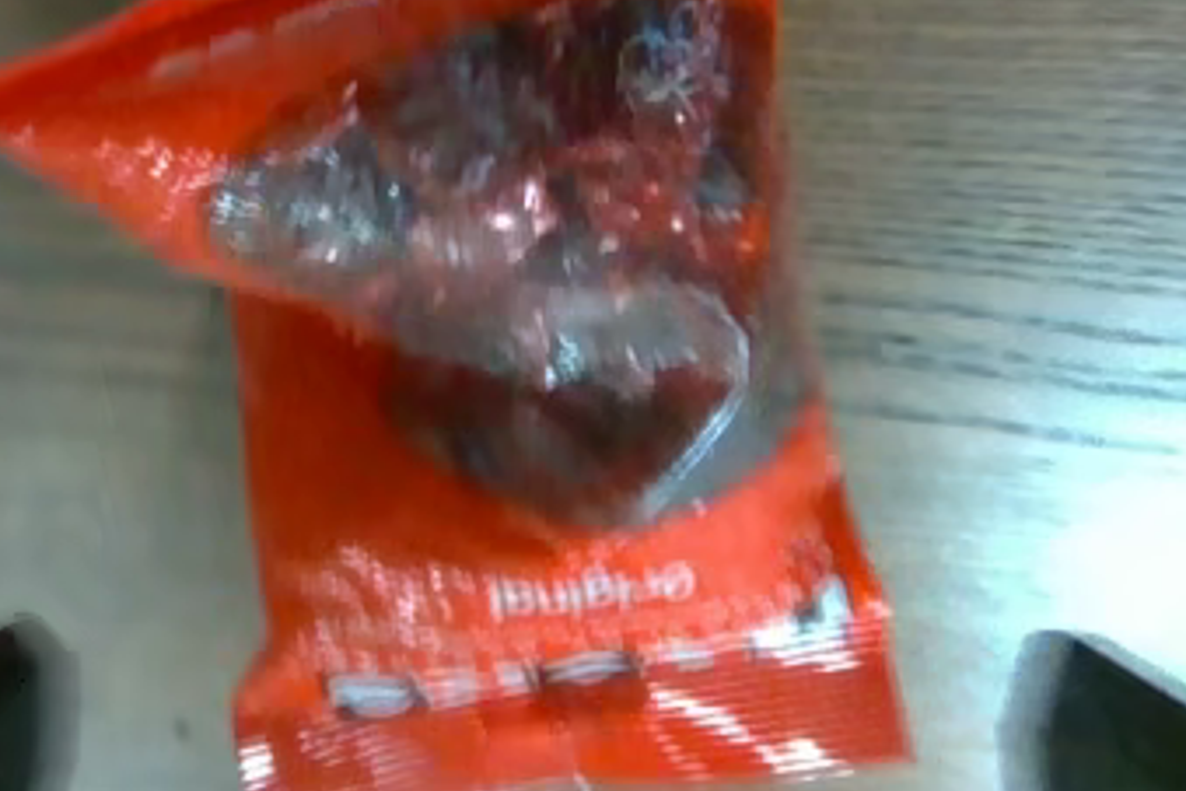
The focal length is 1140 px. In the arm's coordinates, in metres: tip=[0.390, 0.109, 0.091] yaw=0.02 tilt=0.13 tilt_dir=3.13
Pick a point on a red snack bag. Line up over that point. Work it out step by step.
Red snack bag: at (425, 127)
Spot straight below the gripper: (617, 240)
Error right in the picture ≈ -0.019 m
Error up in the picture ≈ 0.033 m
Picture right, in the arm's axes = (cos(yaw), sin(yaw)) = (cos(0.02), sin(0.02)) = (1.000, 0.020)
Picture up, in the arm's axes = (-sin(yaw), cos(yaw)) = (-0.020, 1.000)
Move = error right × picture right + error up × picture up = -0.019 × (1.000, 0.020) + 0.033 × (-0.020, 1.000) = (-0.020, 0.033) m
New position = tip + move = (0.390, 0.109) + (-0.020, 0.033) = (0.370, 0.142) m
Length of the move = √((-0.020)² + 0.033²) = 0.039 m
Lined up before the move (within 0.02 m)? 0.039 ≥ 0.02, so no
